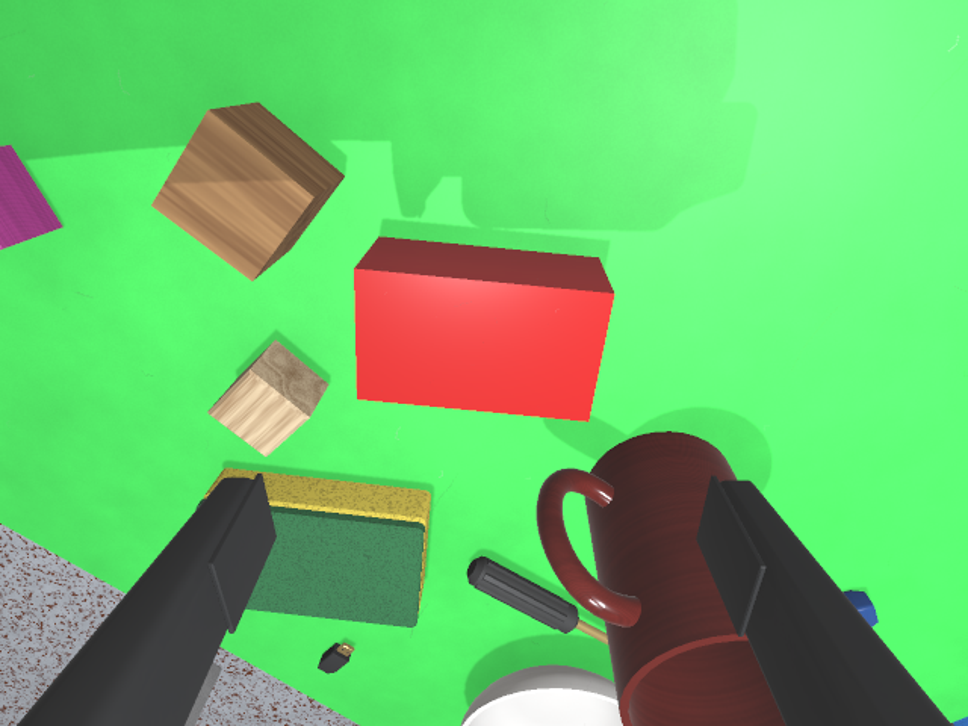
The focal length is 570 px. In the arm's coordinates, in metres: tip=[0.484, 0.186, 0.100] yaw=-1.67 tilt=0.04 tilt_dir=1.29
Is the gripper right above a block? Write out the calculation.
Block: at (480, 327)
Where the gripper would land: (498, 301)
Offset right in the picture ≈ -0.006 m
Offset up in the picture ≈ -0.010 m
Picture right, in the arm's axes = (cos(yaw), sin(yaw)) = (cos(-1.67), sin(-1.67)) = (-0.099, -0.995)
Picture up, in the arm's axes = (-sin(yaw), cos(yaw)) = (0.995, -0.099)
Move = offset right × picture right + offset up × picture up = -0.006 × (-0.099, -0.995) + (-0.010) × (0.995, -0.099) = (-0.009, 0.007) m
Goal = tip + move = (0.484, 0.186) + (-0.009, 0.007) = (0.475, 0.193) m
Length of the move = √((-0.009)² + 0.007²) = 0.011 m
Lined up (within 0.02 m)? 0.011 < 0.02, so yes
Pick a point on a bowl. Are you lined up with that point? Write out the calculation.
Bowl: at (546, 704)
Where the gripper would land: (498, 301)
Offset right in the picture ≈ 0.034 m
Offset up in the picture ≈ -0.281 m
Picture right, in the arm's axes = (cos(yaw), sin(yaw)) = (cos(-1.67), sin(-1.67)) = (-0.099, -0.995)
Picture up, in the arm's axes = (-sin(yaw), cos(yaw)) = (0.995, -0.099)
Move = offset right × picture right + offset up × picture up = 0.034 × (-0.099, -0.995) + (-0.281) × (0.995, -0.099) = (-0.283, -0.006) m
Goal = tip + move = (0.484, 0.186) + (-0.283, -0.006) = (0.201, 0.180) m
Length of the move = √((-0.283)² + (-0.006)²) = 0.283 m
Lined up (within 0.02 m)? 0.283 ≥ 0.02, so no
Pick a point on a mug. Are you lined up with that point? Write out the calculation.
Mug: at (657, 584)
Where the gripper would land: (498, 301)
Offset right in the picture ≈ 0.056 m
Offset up in the picture ≈ -0.086 m
Picture right, in the arm's axes = (cos(yaw), sin(yaw)) = (cos(-1.67), sin(-1.67)) = (-0.099, -0.995)
Picture up, in the arm's axes = (-sin(yaw), cos(yaw)) = (0.995, -0.099)
Move = offset right × picture right + offset up × picture up = 0.056 × (-0.099, -0.995) + (-0.086) × (0.995, -0.099) = (-0.091, -0.047) m
Goal = tip + move = (0.484, 0.186) + (-0.091, -0.047) = (0.393, 0.139) m
Length of the move = √((-0.091)² + (-0.047)²) = 0.102 m
Lined up (within 0.02 m)? 0.102 ≥ 0.02, so no
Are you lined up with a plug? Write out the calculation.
Plug: at (335, 657)
Where the gripper would land: (498, 301)
Offset right in the picture ≈ -0.094 m
Offset up in the picture ≈ -0.239 m
Picture right, in the arm's axes = (cos(yaw), sin(yaw)) = (cos(-1.67), sin(-1.67)) = (-0.099, -0.995)
Picture up, in the arm's axes = (-sin(yaw), cos(yaw)) = (0.995, -0.099)
Move = offset right × picture right + offset up × picture up = -0.094 × (-0.099, -0.995) + (-0.239) × (0.995, -0.099) = (-0.228, 0.117) m
Goal = tip + move = (0.484, 0.186) + (-0.228, 0.117) = (0.256, 0.303) m
Length of the move = √((-0.228)² + 0.117²) = 0.256 m
Lined up (within 0.02 m)? 0.256 ≥ 0.02, so no
